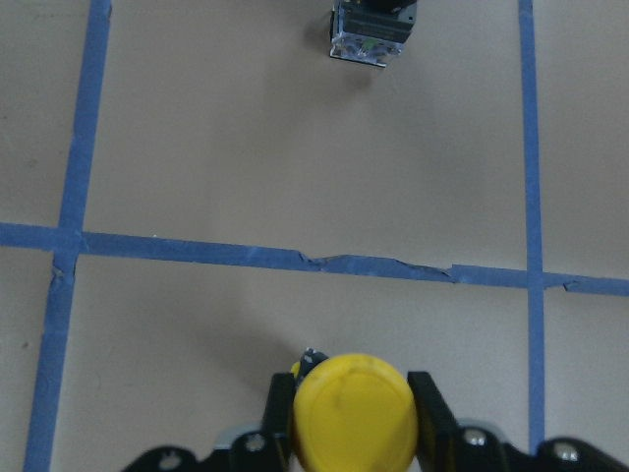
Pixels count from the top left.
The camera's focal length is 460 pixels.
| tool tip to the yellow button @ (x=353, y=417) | 2.3 centimetres. |
